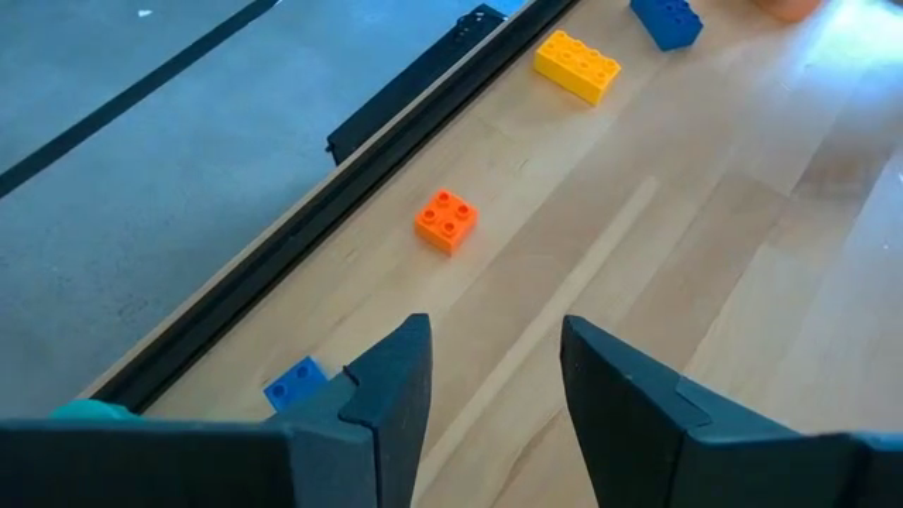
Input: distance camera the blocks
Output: 31.2 cm
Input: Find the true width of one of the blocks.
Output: 3.4 cm
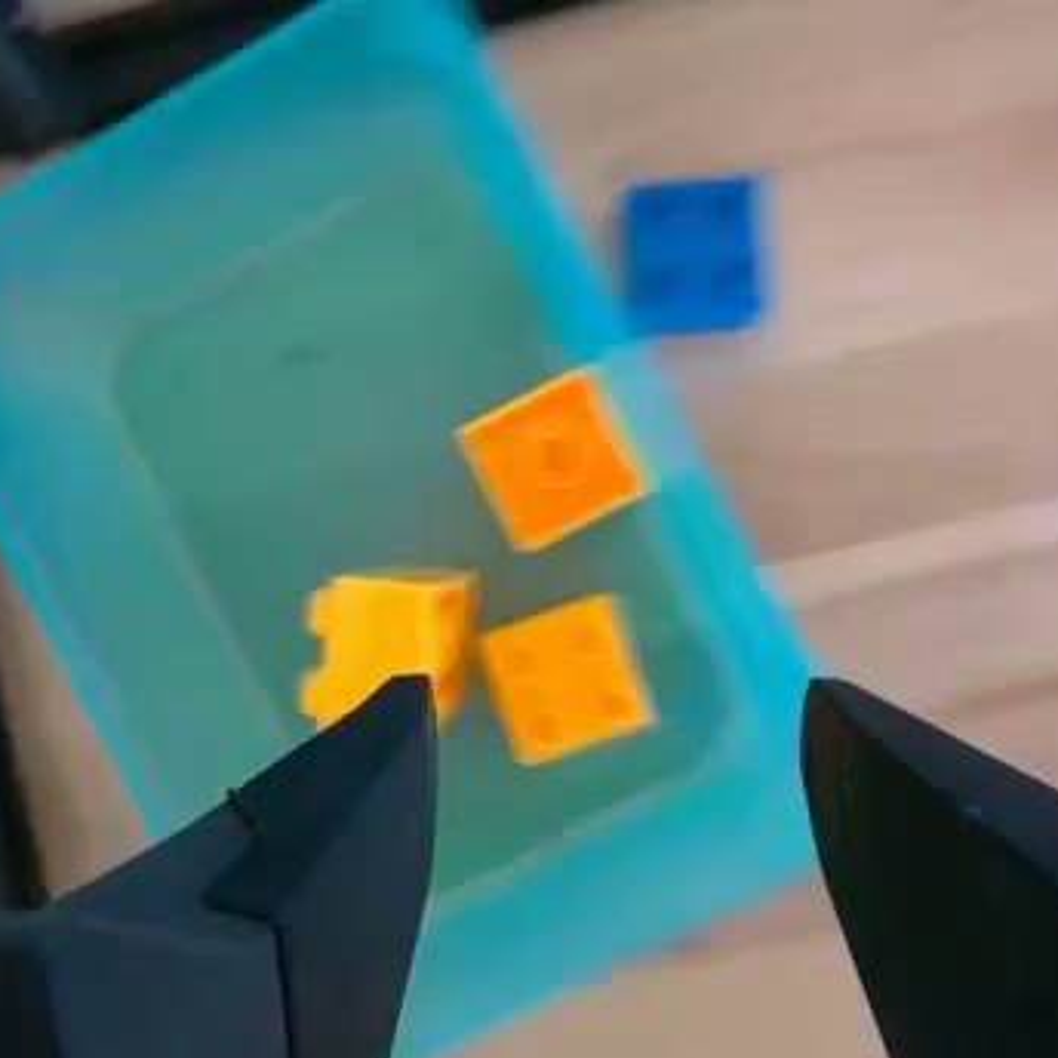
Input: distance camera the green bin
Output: 25.1 cm
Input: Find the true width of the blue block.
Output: 3.4 cm
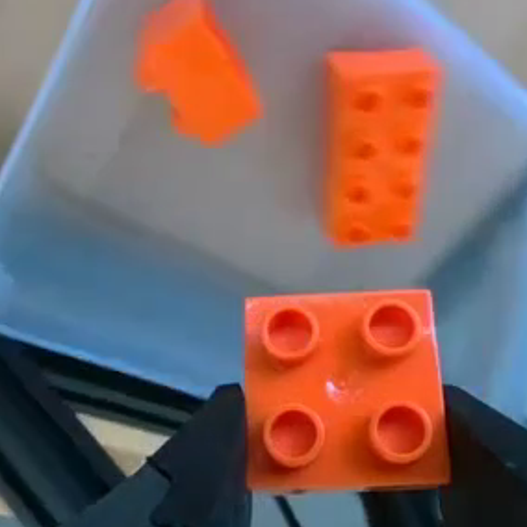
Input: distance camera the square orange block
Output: 9.5 cm
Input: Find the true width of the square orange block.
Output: 3.1 cm
